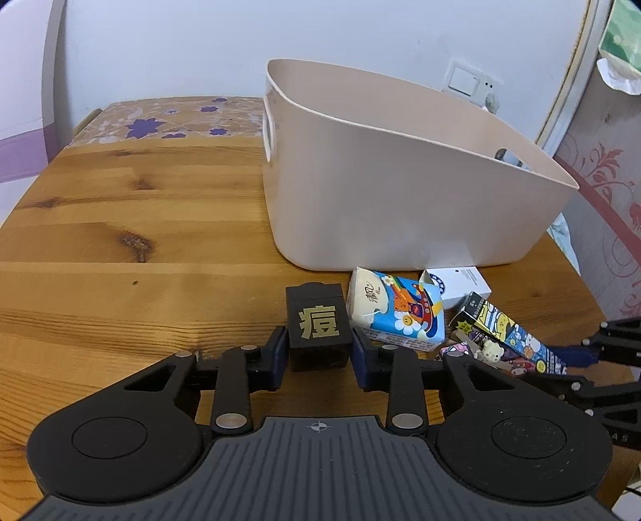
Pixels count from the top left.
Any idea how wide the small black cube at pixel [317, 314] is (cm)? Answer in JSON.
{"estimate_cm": 2.9}
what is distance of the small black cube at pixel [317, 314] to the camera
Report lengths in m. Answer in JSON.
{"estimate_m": 0.147}
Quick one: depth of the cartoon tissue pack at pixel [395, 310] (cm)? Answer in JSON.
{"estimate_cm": 18.0}
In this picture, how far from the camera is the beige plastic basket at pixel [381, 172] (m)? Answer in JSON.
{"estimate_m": 0.147}
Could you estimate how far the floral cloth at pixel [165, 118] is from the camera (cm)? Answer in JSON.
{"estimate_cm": 37.3}
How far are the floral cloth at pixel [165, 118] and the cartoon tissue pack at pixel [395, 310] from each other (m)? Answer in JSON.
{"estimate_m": 0.423}
